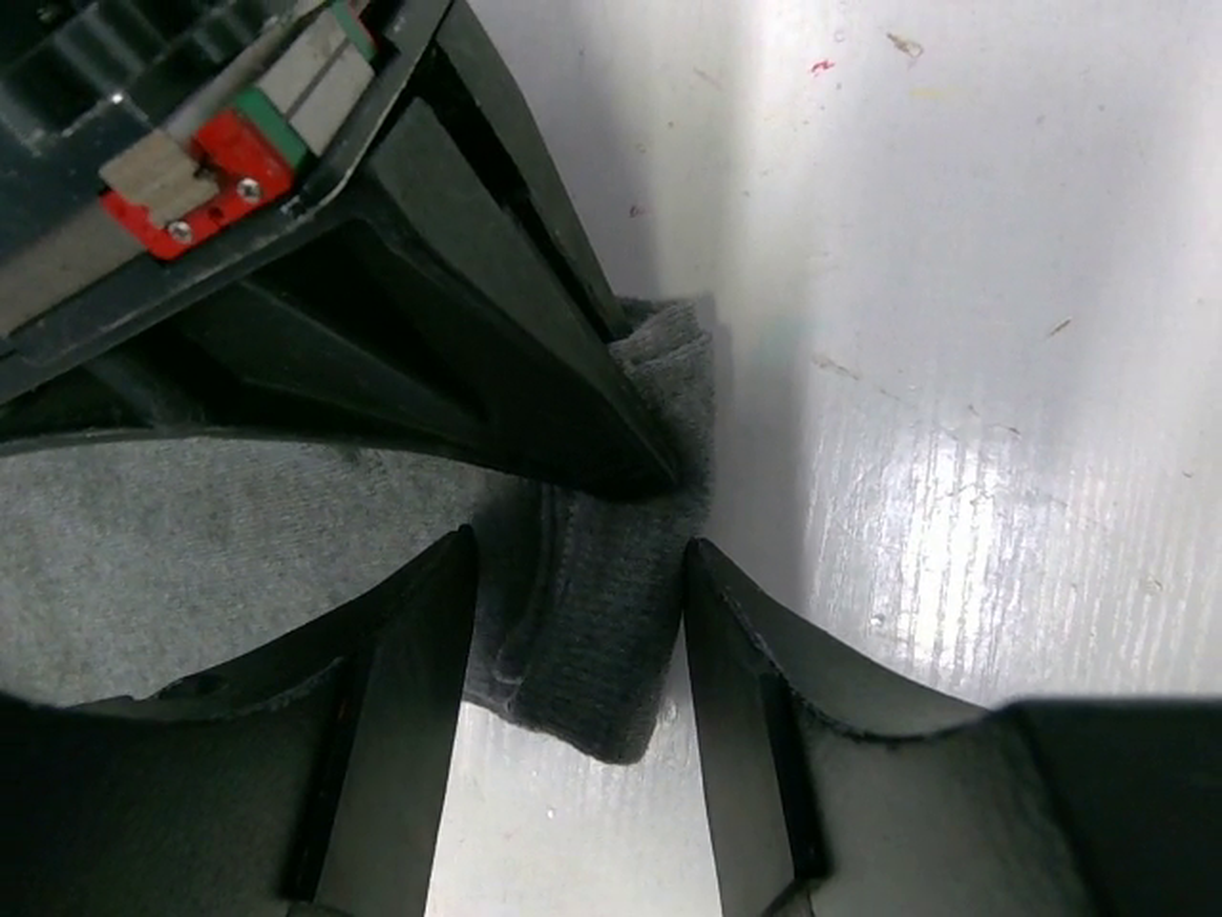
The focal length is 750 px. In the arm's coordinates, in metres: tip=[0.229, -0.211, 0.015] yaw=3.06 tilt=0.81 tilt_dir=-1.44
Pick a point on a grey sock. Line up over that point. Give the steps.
Grey sock: at (596, 660)
Where the gripper would land: (578, 552)
Error right in the image: about 0.006 m
Error up in the image: about -0.021 m
Image right, in the arm's axes = (cos(yaw), sin(yaw)) = (cos(3.06), sin(3.06)) = (-0.997, 0.082)
Image up, in the arm's axes = (-sin(yaw), cos(yaw)) = (-0.082, -0.997)
Move = error right * image right + error up * image up = 0.006 * (-0.997, 0.082) + (-0.021) * (-0.082, -0.997) = (-0.004, 0.021) m
New position = tip + move = (0.229, -0.211) + (-0.004, 0.021) = (0.225, -0.190) m
Distance to move = sqrt((-0.004)^2 + 0.021^2) = 0.021 m
Already lined up (within 0.02 m)? 0.021 >= 0.02, so no
